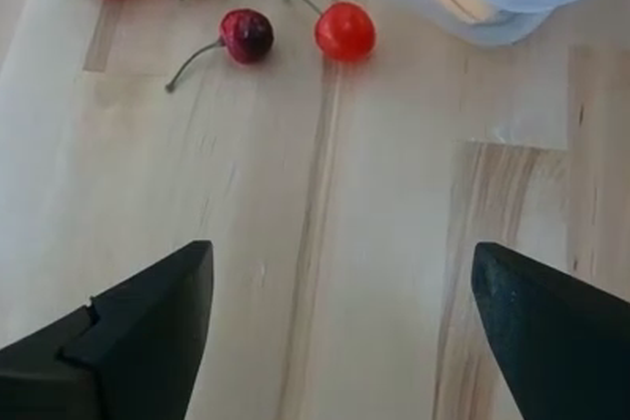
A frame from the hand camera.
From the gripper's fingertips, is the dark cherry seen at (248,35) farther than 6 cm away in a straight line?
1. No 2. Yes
2.
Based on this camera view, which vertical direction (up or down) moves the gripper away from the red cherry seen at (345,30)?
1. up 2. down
2.
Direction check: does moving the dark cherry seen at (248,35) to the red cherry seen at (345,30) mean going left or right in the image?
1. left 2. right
2.
